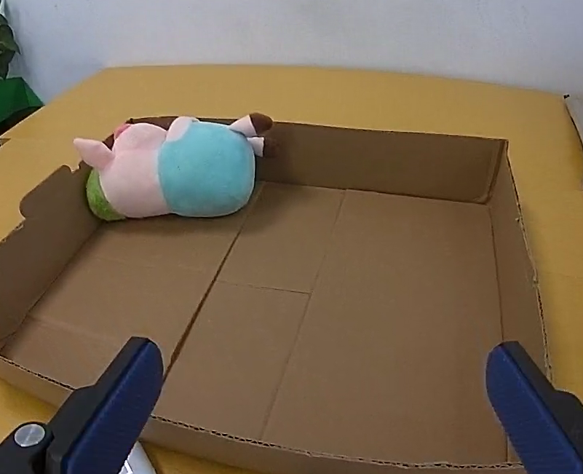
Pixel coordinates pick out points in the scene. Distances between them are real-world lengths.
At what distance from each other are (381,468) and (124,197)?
0.357 m

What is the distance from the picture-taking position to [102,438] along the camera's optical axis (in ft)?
0.261

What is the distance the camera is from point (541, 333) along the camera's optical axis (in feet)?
0.801

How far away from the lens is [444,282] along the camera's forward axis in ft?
1.270

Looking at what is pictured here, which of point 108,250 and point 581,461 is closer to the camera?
point 581,461

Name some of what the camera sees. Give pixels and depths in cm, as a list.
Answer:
- shallow cardboard box (520, 237): 32.5 cm

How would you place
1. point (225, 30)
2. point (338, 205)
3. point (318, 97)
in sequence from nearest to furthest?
point (338, 205) → point (318, 97) → point (225, 30)

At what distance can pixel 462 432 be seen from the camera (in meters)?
0.273

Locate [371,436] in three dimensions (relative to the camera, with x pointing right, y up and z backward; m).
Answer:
(0.052, -0.136, -0.280)

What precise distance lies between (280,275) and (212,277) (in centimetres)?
6.3

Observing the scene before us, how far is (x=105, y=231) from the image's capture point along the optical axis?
469 millimetres

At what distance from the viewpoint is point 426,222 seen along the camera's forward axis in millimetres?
457

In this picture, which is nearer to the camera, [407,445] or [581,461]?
[581,461]

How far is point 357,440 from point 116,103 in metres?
0.771

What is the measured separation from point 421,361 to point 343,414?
7.6 cm

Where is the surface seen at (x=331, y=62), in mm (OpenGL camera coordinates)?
(81, 366, -891)

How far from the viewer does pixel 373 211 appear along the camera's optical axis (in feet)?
1.553

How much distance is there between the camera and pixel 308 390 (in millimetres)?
314
